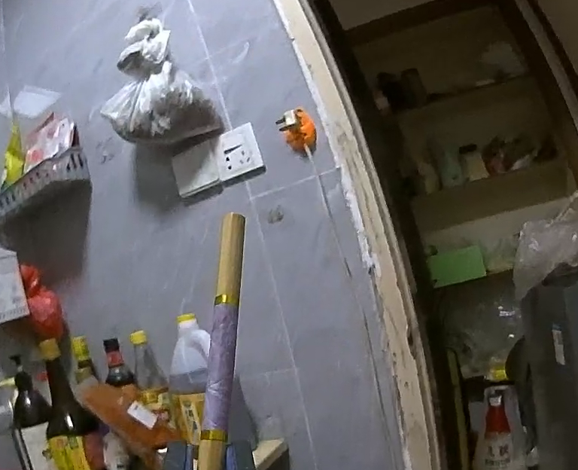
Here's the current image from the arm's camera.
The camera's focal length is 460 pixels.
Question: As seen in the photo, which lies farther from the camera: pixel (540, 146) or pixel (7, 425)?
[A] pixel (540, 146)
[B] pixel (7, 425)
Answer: [A]

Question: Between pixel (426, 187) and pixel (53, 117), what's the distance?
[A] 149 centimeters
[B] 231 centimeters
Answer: [A]

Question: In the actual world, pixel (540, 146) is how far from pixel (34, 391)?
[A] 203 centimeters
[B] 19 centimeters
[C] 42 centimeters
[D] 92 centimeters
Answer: [A]

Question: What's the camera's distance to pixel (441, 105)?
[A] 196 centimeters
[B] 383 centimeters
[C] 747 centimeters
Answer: [A]

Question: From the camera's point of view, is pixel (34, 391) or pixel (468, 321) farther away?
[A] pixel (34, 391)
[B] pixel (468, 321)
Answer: [B]

